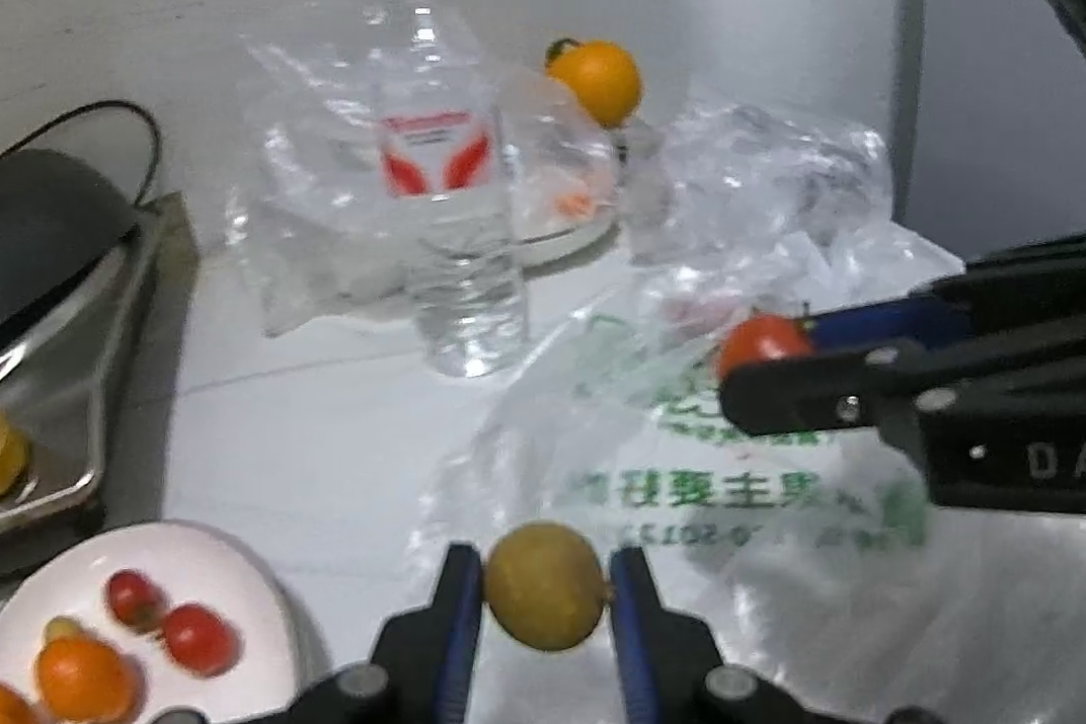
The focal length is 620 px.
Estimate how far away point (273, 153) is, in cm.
34.4
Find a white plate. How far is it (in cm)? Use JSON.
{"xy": [192, 563], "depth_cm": 22.4}
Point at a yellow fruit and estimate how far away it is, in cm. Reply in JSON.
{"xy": [598, 70], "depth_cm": 51.5}
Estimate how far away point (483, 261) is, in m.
0.316
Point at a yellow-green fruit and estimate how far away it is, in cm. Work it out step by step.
Location: (542, 577)
Opposite edges: (525, 644), (564, 527)
Size in the image = √((564 - 525)² + (644 - 527)²) = 123 px
Real size ≈ 2.4 cm
Depth = focal length × real size / size in the image = 620 × 2.4 / 123 = 12.1 cm
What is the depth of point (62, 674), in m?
0.156
